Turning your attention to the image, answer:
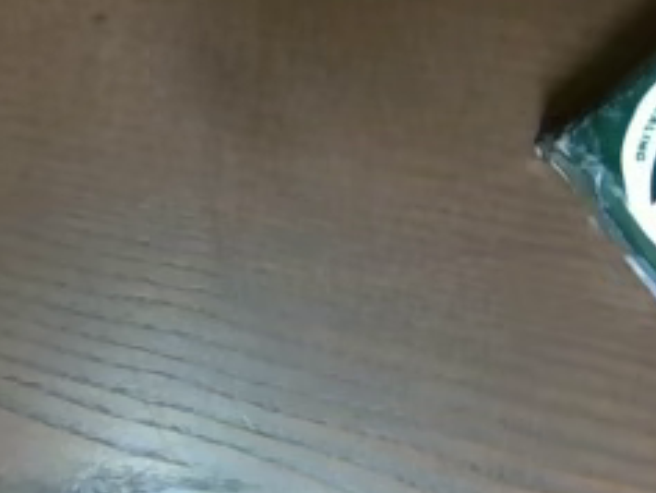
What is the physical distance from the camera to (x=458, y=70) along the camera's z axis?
26.3 cm

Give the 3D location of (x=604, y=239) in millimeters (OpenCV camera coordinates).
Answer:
(74, -1, 266)

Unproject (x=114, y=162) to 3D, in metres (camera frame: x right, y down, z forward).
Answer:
(-0.063, -0.025, 0.263)

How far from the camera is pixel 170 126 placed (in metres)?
0.262

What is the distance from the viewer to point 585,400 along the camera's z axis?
0.269 meters

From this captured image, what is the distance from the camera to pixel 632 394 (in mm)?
269

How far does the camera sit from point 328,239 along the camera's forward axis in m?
0.265

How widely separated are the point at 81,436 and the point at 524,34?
0.562 feet

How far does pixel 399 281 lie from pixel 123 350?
84 mm

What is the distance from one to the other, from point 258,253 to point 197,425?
2.18 inches

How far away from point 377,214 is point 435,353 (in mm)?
43

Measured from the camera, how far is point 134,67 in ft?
0.857

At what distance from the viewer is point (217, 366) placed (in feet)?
0.877

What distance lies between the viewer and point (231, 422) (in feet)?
0.881

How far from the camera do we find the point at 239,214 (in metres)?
0.265

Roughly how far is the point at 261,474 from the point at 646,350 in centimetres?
11.4

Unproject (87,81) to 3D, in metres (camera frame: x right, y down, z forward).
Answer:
(-0.071, -0.048, 0.261)

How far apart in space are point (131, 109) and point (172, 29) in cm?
2.5
